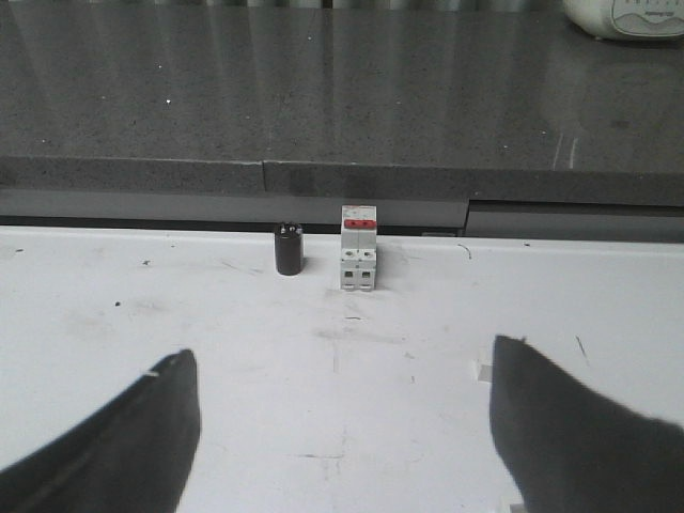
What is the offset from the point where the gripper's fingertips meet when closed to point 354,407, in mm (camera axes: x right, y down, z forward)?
(10, 102, 316)

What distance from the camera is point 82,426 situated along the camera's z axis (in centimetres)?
8.4

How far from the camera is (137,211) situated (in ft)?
2.023

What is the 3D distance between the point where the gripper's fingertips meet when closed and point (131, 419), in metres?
0.048

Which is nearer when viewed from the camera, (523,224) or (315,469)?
(315,469)

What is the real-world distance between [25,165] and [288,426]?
40.4cm

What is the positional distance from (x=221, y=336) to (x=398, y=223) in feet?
0.805

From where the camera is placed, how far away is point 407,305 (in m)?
0.526

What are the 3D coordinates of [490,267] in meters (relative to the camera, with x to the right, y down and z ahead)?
(0.164, 0.025, 0.571)

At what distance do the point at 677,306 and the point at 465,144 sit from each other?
10.52 inches

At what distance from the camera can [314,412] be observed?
428 mm

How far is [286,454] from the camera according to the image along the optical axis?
39.9 cm

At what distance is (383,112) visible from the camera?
657 mm

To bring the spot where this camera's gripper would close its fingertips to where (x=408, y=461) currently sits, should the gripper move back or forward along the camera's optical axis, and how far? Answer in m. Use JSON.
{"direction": "forward", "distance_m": 0.279}

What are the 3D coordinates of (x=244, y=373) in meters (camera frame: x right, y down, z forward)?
(-0.082, 0.113, 0.459)

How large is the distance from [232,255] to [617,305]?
1.319 ft

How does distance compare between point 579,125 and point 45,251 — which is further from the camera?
point 579,125

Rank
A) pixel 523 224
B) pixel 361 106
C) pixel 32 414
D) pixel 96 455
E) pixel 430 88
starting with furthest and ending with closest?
pixel 430 88 > pixel 361 106 > pixel 523 224 > pixel 32 414 > pixel 96 455

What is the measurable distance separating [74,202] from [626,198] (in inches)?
24.04

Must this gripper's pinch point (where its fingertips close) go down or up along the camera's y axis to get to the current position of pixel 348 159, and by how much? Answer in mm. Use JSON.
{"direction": "up", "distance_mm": 122}

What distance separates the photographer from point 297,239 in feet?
1.766

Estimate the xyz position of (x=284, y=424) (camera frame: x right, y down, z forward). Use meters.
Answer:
(-0.043, 0.143, 0.419)

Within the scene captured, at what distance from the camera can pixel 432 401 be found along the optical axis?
1.434 ft

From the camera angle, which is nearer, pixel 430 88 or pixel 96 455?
pixel 96 455

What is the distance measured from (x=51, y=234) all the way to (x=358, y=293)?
0.365 meters

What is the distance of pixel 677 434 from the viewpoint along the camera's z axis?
9.0 centimetres

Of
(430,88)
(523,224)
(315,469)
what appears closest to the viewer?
(315,469)
